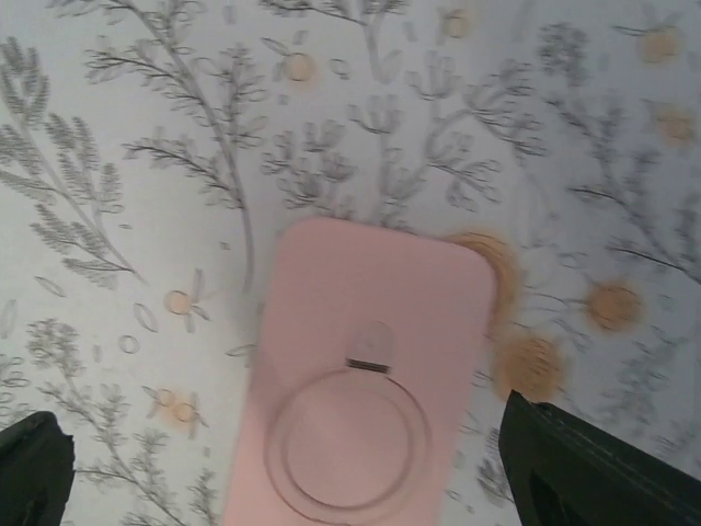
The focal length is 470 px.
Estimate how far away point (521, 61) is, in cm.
16.0
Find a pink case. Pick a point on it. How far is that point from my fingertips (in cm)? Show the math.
Where the fingertips would meet: pixel (295, 434), depth: about 9.5 cm
Pink case: pixel (381, 295), depth: about 16.7 cm
Forward = object depth - fingertip depth = 16.7 - 9.5 = 7.2 cm
Right of the fingertips: about 3.2 cm
Down from the fingertips: about -2.4 cm
Straight-line distance = sqrt(forward^2 + right^2 + down^2) = sqrt(7.2^2 + 3.2^2 + (-2.4)^2) = 8.2 cm
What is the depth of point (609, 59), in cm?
16.2
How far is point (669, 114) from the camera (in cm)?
16.5
